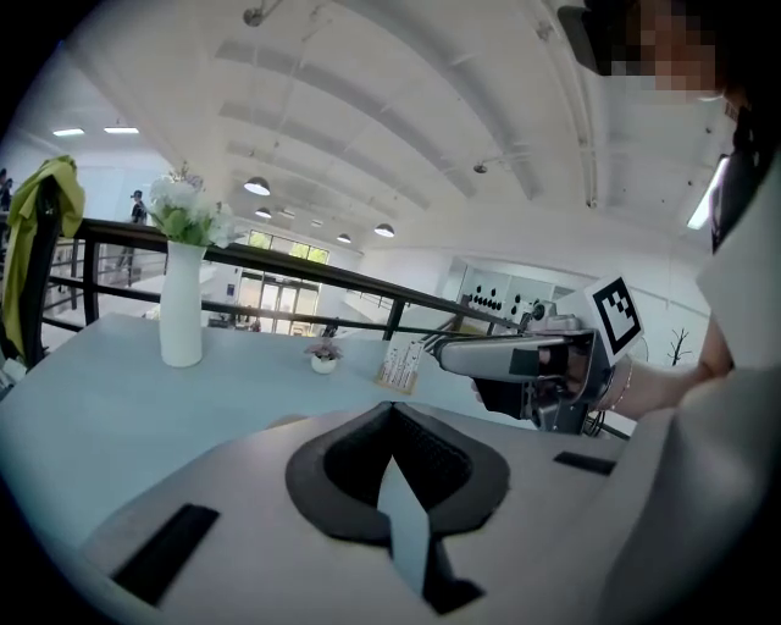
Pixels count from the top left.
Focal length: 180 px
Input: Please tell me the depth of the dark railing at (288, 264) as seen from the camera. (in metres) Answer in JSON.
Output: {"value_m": 0.601}
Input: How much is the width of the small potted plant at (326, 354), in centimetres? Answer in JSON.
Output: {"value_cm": 7.3}
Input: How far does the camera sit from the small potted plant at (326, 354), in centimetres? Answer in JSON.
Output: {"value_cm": 40.6}
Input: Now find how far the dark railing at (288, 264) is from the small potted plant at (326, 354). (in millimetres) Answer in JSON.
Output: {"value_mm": 399}
